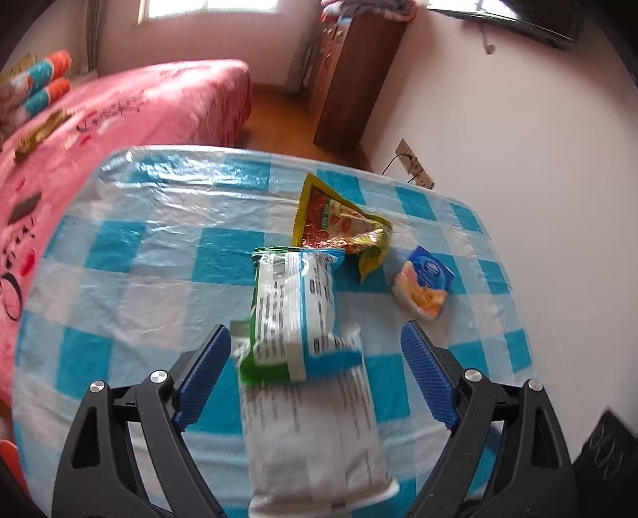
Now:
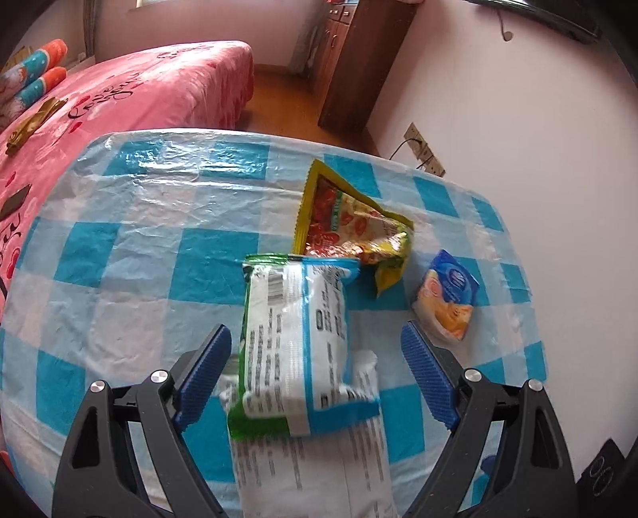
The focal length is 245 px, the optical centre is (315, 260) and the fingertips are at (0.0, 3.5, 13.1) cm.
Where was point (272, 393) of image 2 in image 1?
[276, 340]
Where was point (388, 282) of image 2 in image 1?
[369, 268]
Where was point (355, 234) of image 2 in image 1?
[341, 231]
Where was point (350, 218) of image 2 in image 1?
[337, 219]
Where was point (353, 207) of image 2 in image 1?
[339, 210]
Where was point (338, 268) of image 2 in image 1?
[327, 255]
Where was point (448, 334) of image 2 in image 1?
[423, 312]
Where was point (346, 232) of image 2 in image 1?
[334, 230]
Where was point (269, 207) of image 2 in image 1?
[273, 212]
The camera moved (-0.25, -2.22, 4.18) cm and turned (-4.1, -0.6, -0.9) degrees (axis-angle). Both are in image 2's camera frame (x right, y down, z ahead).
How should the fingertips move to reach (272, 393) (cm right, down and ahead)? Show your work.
Match in image 1: (276, 340)
Lens distortion: too large to triangulate
Estimated depth ≈ 9.3 cm
Right of the camera ≈ -1.8 cm
Down from the camera ≈ 5.7 cm
From the fingertips = (right, down, depth) − fingertips = (-1.8, 5.7, 9.3) − (0.0, 3.5, 13.1) = (-1.8, 2.2, -3.8) cm
Between the fingers? maybe
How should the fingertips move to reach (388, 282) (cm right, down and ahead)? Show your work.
Match in image 1: (369, 268)
Lens distortion: small
With the camera's turn undone = (369, 268) rotated by (4.1, 0.6, 0.9) degrees = (372, 251)
Parallax in y = 251 − 282 = -31 px
Pixels from centre = 251 − 260 = -9 px
Depth = (focal length × move down − pixels from centre × move ahead) / parallax = (245 × (-2.22) − (-9) × 4.18) / (-31) = (-543.9 − (-37.62)) / (-31) = -506.28 / (-31) = 16.3 cm
Right of the camera ≈ 5.1 cm
Down from the camera ≈ 1.5 cm
From the fingertips = (right, down, depth) − fingertips = (5.1, 1.5, 16.3) − (0.0, 3.5, 13.1) = (5.1, -2.0, 3.2) cm
Between the fingers? no
